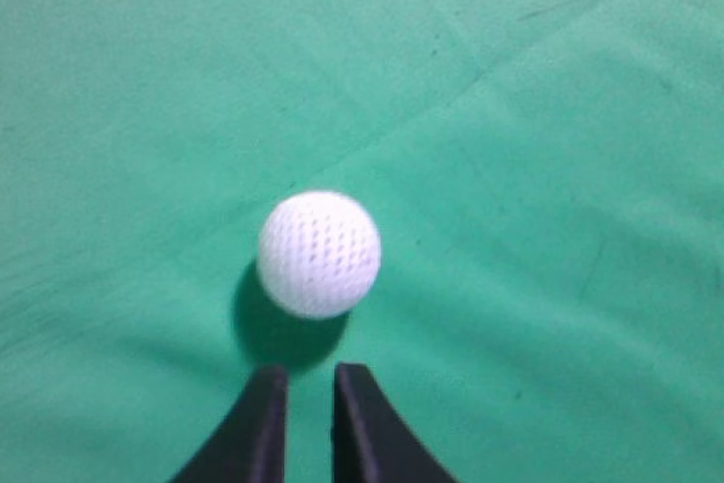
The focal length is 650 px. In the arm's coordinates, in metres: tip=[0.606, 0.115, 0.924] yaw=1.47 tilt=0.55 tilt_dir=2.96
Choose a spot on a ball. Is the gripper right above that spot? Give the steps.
Ball: at (319, 262)
Spot straight below the gripper: (294, 388)
Gap right in the picture ≈ 0.006 m
Gap up in the picture ≈ 0.039 m
Picture right, in the arm's axes = (cos(yaw), sin(yaw)) = (cos(1.47), sin(1.47)) = (0.101, 0.995)
Picture up, in the arm's axes = (-sin(yaw), cos(yaw)) = (-0.995, 0.101)
Move = gap right × picture right + gap up × picture up = 0.006 × (0.101, 0.995) + 0.039 × (-0.995, 0.101) = (-0.038, 0.010) m
New position = tip + move = (0.606, 0.115) + (-0.038, 0.010) = (0.568, 0.125) m
Length of the move = √((-0.038)² + 0.010²) = 0.039 m
Lined up (within 0.02 m)? 0.039 ≥ 0.02, so no
